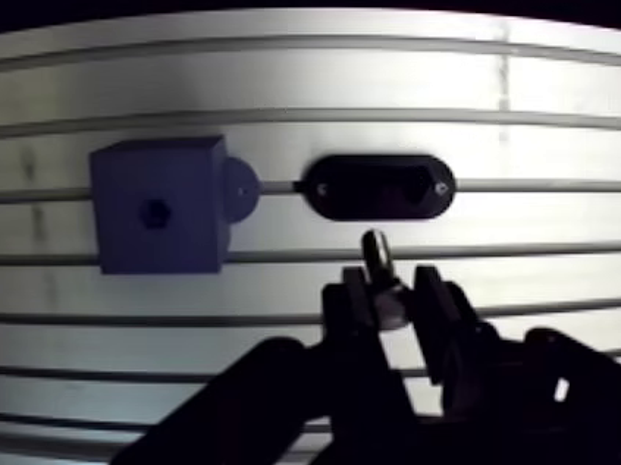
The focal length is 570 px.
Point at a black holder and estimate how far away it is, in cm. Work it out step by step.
Location: (380, 188)
Edge pixels: (295, 187), (457, 187)
Size in the image = 457 - 295 = 162 px
Real size: about 11.2 cm
Depth = focal length * real size / size in the image = 570 * 11.2 / 162 = 39.4 cm
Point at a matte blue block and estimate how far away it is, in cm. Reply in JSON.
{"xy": [159, 206], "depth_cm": 32.7}
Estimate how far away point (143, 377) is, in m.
0.435
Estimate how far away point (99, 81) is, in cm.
36.8
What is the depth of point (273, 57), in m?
0.366
